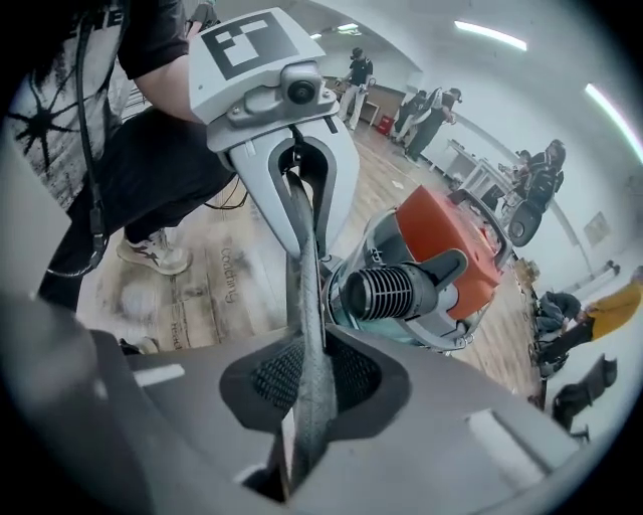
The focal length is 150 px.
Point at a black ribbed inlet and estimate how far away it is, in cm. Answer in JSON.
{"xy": [374, 294], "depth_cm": 12.5}
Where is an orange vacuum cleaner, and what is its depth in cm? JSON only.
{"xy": [420, 280], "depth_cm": 14.1}
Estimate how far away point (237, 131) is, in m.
0.09
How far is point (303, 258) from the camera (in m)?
0.11
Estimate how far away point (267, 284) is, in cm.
48.6
